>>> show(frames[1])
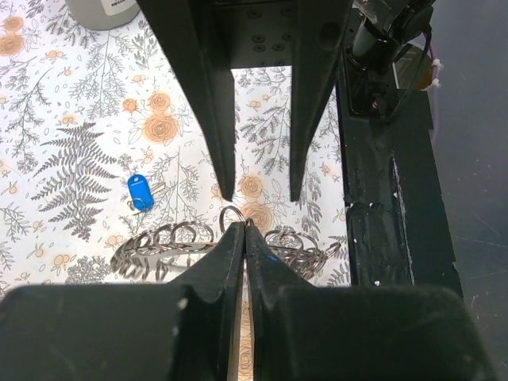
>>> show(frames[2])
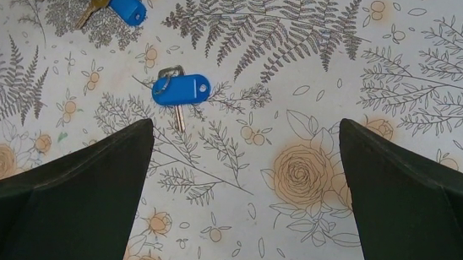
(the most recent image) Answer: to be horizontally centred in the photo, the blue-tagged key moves right.
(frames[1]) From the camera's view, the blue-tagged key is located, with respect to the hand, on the left.
